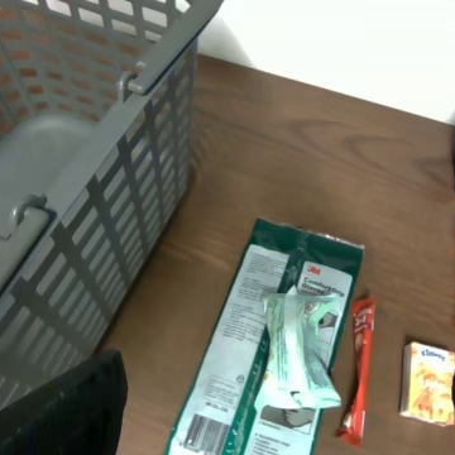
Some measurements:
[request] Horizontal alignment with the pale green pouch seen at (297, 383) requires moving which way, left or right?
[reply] Right
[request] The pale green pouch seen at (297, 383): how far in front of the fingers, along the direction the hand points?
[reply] 21.4 centimetres
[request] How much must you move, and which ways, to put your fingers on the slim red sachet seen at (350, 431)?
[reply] Right 6.3 centimetres, down 28.3 centimetres, forward 20.1 centimetres
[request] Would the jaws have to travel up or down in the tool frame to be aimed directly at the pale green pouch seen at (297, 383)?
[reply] Down
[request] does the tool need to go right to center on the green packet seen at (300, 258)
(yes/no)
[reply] Yes
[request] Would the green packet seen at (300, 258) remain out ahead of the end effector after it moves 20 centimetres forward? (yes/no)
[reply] Yes
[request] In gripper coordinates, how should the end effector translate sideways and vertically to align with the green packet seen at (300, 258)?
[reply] Right 1.6 centimetres, down 17.9 centimetres
